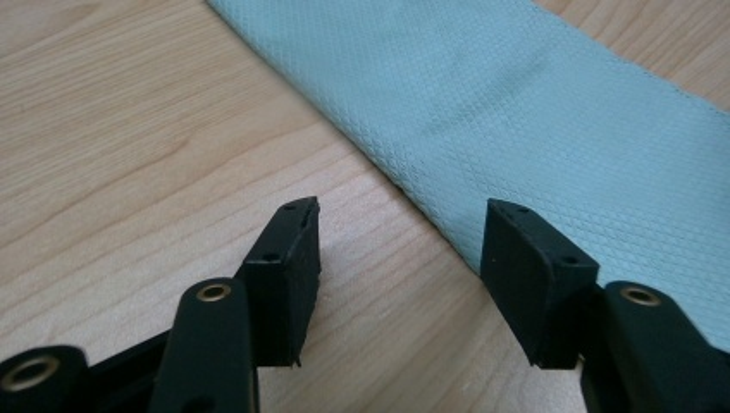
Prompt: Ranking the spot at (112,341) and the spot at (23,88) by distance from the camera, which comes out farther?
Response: spot at (23,88)

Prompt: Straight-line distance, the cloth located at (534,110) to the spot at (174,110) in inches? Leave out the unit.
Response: 5.4

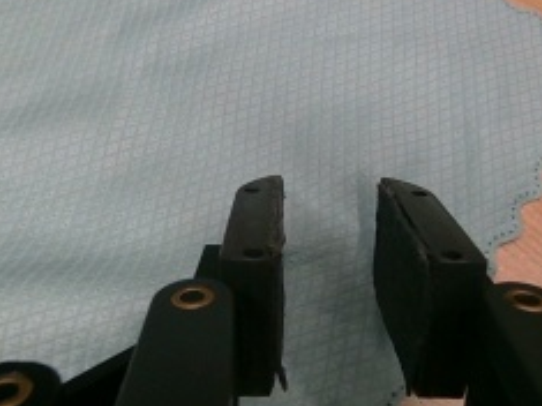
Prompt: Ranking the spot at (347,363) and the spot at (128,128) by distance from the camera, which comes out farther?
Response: spot at (128,128)

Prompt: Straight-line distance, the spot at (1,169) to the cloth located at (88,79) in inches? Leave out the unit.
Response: 1.3

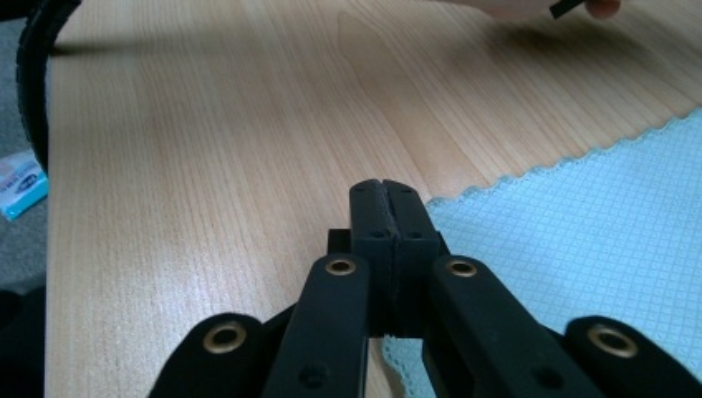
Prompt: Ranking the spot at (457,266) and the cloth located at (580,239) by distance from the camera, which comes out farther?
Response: cloth located at (580,239)

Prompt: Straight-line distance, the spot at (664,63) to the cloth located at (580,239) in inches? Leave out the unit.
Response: 4.9

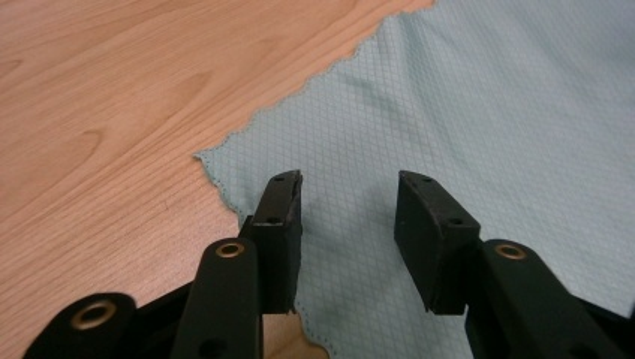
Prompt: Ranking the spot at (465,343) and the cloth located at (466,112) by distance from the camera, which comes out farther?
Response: cloth located at (466,112)

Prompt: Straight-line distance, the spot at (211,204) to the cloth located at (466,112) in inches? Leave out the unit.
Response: 4.2

